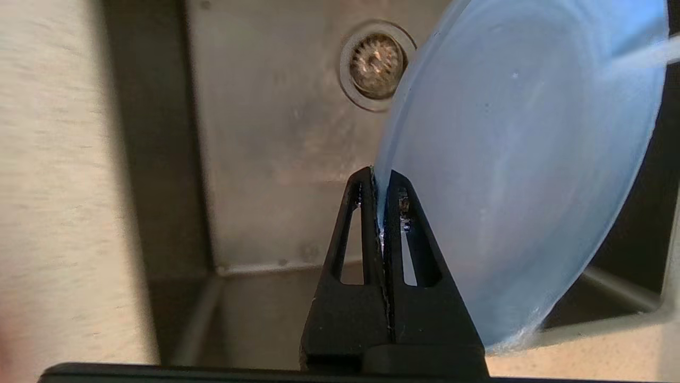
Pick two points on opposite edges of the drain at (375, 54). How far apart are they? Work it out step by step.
Physical size ≈ 11.3 cm
Edge pixels: (353, 102), (390, 23)
Size in the image = √((390 − 353)² + (102 − 23)²) = 87 px
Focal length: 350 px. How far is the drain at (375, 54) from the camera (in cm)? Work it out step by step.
Distance = focal length × physical size ÷ size in the image = 350 × 11.3 ÷ 87 = 45.5 cm
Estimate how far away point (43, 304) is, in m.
0.236
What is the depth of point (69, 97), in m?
0.216
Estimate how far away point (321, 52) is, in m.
0.447
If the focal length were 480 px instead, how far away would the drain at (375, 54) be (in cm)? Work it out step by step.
Distance = focal length × physical size ÷ size in the image = 480 × 11.3 ÷ 87 = 62.3 cm
